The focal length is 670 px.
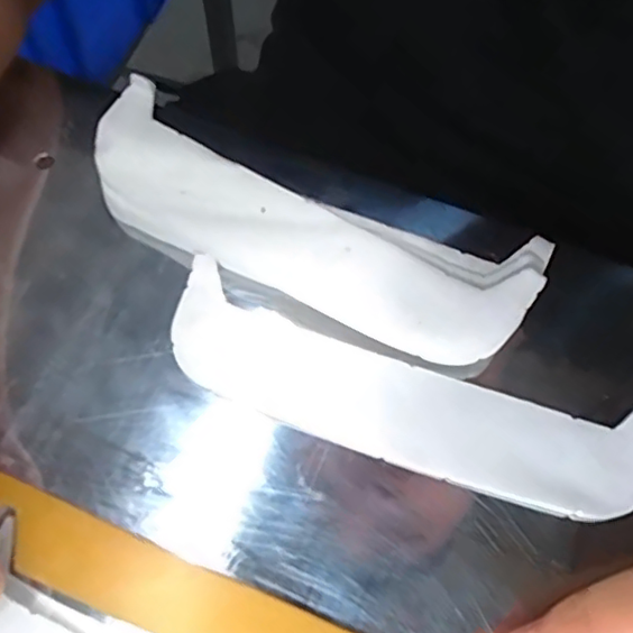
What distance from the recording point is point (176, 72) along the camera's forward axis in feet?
3.51

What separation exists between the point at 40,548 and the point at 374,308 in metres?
0.15

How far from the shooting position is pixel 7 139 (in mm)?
319

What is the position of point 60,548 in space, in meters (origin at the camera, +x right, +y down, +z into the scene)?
(-0.096, 0.087, 0.246)

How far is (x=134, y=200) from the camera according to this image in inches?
11.20

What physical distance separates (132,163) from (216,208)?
0.04 meters

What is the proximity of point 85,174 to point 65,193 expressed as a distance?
0.01 meters

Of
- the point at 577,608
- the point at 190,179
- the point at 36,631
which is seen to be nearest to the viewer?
the point at 577,608

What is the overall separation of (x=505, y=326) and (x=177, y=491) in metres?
0.14

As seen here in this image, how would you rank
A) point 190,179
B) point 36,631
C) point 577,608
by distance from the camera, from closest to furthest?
point 577,608, point 36,631, point 190,179

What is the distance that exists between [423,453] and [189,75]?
95.8 centimetres

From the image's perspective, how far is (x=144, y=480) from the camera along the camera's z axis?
0.832 ft

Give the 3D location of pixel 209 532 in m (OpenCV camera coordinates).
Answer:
(-0.040, 0.081, 0.248)

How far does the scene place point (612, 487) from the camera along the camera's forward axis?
0.26m

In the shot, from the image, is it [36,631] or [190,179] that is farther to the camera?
[190,179]

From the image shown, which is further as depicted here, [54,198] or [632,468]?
[54,198]

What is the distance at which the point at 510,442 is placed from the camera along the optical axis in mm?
260

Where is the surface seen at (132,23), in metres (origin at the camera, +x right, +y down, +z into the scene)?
(-0.184, -0.294, 0.672)

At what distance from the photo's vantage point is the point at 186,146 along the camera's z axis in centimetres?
29.5

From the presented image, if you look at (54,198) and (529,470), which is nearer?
(529,470)

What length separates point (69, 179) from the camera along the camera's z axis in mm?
315

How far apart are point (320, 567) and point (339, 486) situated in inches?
1.19

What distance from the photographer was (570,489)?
10.01 inches
